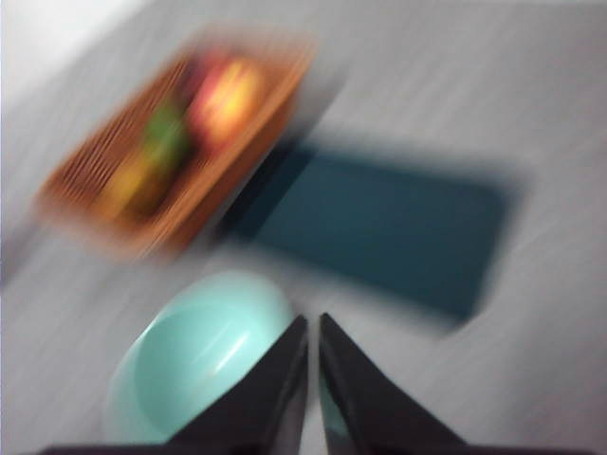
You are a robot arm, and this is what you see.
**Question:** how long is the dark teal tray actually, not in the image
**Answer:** approx. 26.7 centimetres

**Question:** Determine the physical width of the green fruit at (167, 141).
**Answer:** approx. 5.6 centimetres

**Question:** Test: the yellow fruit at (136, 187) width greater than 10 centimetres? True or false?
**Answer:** false

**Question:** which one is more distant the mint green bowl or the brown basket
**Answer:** the brown basket

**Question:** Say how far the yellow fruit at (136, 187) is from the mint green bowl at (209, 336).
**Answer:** approx. 20.2 centimetres

